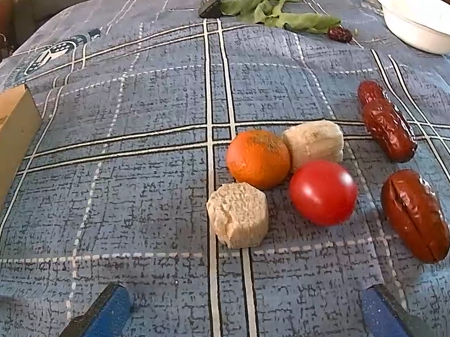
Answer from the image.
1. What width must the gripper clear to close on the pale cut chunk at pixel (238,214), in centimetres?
2.5 centimetres
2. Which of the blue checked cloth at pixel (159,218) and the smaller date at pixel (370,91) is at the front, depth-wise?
the blue checked cloth
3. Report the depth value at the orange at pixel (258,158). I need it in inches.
5.0 inches
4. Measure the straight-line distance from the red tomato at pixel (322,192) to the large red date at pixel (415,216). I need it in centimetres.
4.5 centimetres
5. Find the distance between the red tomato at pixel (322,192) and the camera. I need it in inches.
4.5 inches
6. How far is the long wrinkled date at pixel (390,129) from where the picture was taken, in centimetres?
14.3 centimetres
